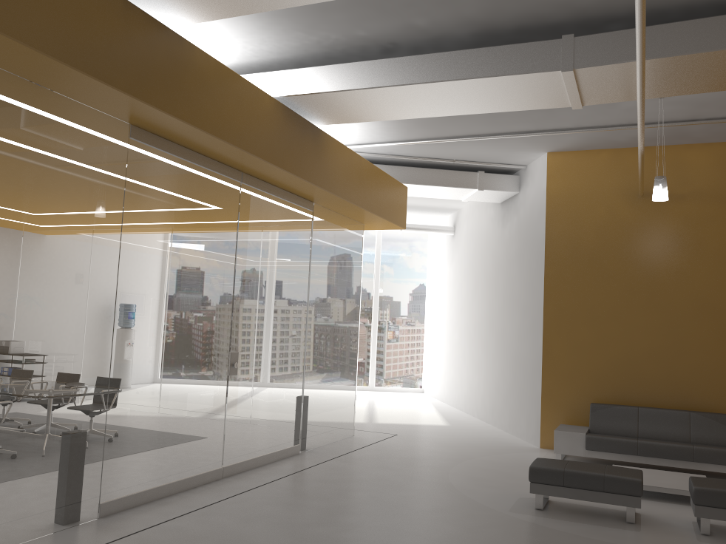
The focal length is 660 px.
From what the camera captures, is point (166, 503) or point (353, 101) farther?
point (353, 101)

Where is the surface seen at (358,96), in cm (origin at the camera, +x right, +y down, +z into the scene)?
(-4, -182, 680)

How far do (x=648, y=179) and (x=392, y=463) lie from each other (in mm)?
5511

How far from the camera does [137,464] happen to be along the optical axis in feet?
18.8

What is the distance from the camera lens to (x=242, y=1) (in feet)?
16.6

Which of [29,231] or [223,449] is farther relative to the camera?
[223,449]

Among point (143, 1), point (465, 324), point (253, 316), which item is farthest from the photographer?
point (465, 324)

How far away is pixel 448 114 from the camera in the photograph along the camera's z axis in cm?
722

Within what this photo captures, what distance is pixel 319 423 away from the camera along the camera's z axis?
29.3ft

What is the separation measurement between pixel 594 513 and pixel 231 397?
3.82 m

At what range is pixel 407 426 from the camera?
37.1 feet

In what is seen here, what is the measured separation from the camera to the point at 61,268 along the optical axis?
4.95 meters

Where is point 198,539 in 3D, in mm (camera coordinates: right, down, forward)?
(-1234, 2011, 4916)

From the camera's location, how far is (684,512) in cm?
642

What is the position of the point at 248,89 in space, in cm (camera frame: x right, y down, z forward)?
(-111, -178, 638)

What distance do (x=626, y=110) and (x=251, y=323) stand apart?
17.3 feet

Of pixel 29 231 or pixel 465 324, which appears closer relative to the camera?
pixel 29 231

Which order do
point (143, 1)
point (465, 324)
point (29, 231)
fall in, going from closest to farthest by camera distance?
point (29, 231)
point (143, 1)
point (465, 324)

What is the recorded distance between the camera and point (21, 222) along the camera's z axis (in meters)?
4.62

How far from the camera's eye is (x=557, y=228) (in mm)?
9985

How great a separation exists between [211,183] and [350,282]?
360cm

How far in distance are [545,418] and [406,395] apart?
742cm

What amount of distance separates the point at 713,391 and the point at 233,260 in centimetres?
670
